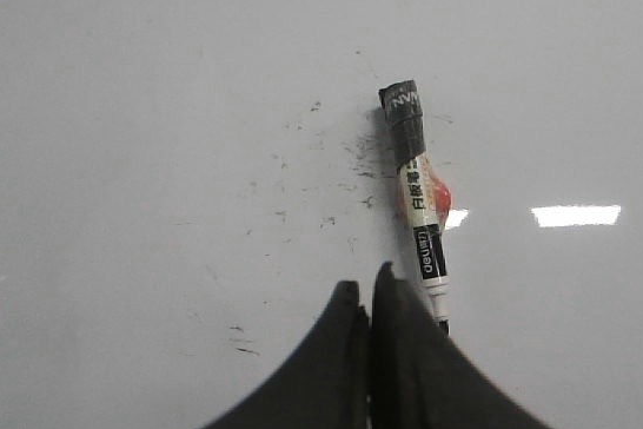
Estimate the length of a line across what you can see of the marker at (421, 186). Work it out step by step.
True size ≈ 11.3 cm
Opposite edges: (392, 85), (448, 280)
Size in the image = √((448 − 392)² + (280 − 85)²) = 203 px
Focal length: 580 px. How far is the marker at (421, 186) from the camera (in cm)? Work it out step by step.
Distance = focal length × true size ÷ size in the image = 580 × 11.3 ÷ 203 = 32.3 cm
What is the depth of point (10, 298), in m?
0.345
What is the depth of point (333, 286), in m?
0.334
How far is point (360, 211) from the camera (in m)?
0.337
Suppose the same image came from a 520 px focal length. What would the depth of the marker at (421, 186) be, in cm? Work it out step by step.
Distance = focal length × true size ÷ size in the image = 520 × 11.3 ÷ 203 = 28.9 cm
